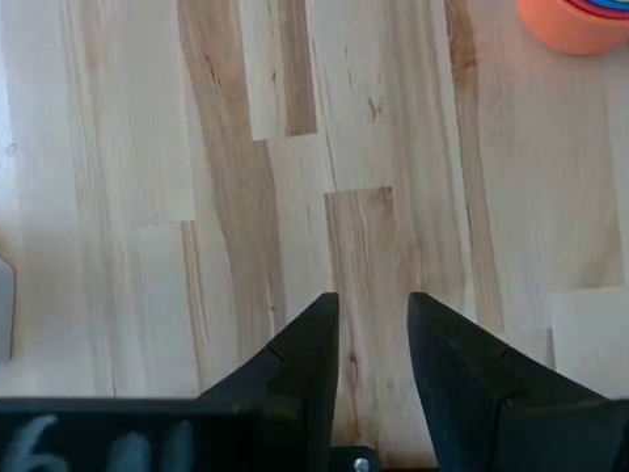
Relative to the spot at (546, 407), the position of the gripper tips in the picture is higher.
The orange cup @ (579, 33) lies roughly 203 mm from the fingertips.
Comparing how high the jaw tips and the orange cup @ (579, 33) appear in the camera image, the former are lower.
